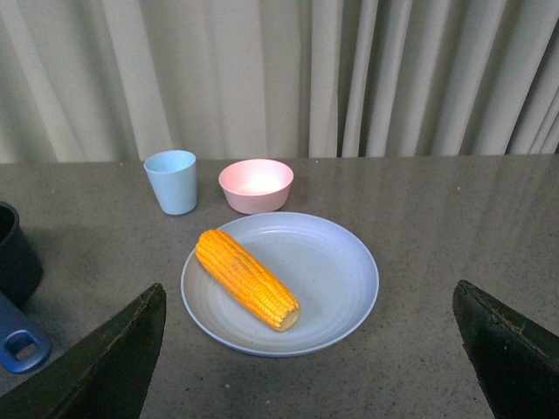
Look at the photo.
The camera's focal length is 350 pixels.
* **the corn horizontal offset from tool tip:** Left 4.3 centimeters.
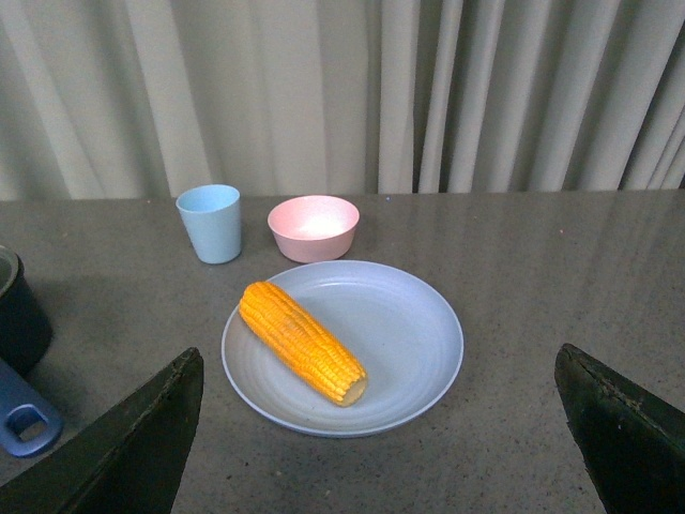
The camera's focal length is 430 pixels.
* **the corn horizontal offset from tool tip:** Left 3.6 centimeters.
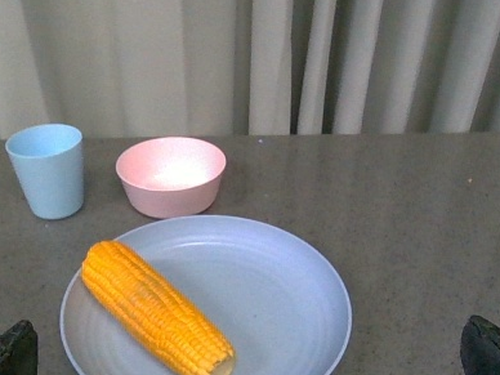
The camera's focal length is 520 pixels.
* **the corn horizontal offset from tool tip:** Left 4.3 centimeters.
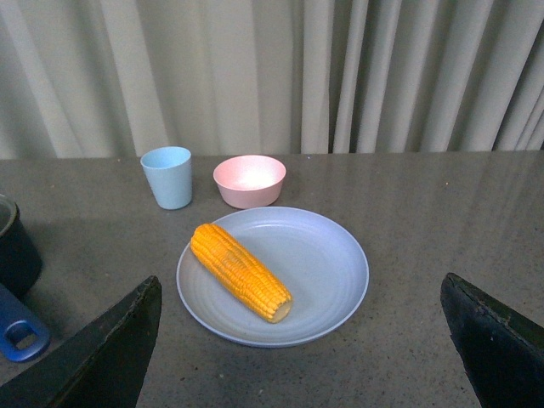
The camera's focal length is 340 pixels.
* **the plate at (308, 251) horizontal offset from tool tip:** Right 4.0 centimeters.
